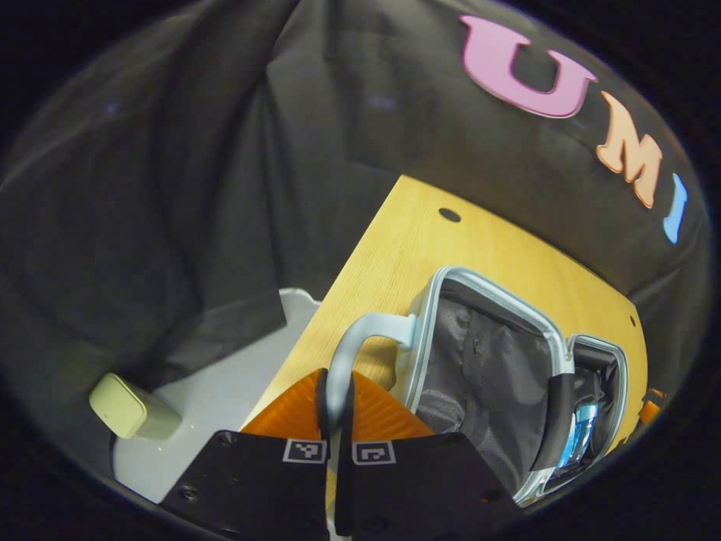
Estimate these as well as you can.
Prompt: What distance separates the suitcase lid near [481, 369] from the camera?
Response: 22.5 centimeters

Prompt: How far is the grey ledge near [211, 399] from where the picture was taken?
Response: 69.6 centimeters

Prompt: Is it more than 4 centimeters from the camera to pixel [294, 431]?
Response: yes

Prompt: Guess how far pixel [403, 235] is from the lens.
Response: 40.8 centimeters

